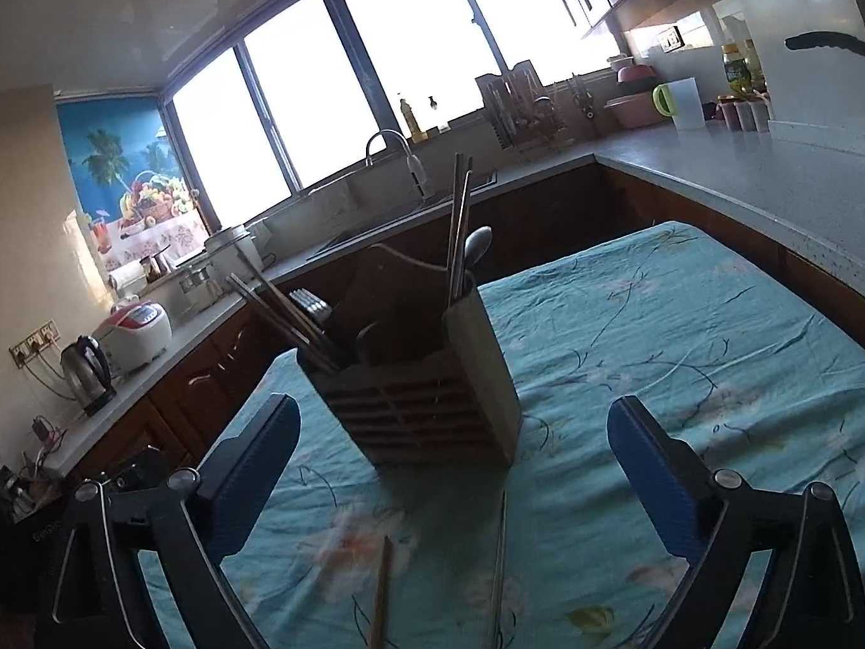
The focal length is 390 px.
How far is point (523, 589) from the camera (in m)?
0.180
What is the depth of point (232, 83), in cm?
187.6
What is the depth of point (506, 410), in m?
0.302
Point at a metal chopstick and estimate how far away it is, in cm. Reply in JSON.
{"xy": [496, 579], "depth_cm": 19.3}
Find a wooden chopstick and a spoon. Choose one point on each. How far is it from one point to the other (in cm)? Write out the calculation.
Wooden chopstick: at (378, 605), depth ≈ 19.5 cm
Spoon: at (477, 245), depth ≈ 28.7 cm
Difference in the image plane ≈ 25.6 cm
Depth difference = 28.7 - 19.5 = 9.2 cm
Distance = √(difference in the image plane² + depth difference²) = √(25.6² + 9.2²) = 27.2 cm
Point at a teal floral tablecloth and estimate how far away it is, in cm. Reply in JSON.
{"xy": [696, 333], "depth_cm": 32.0}
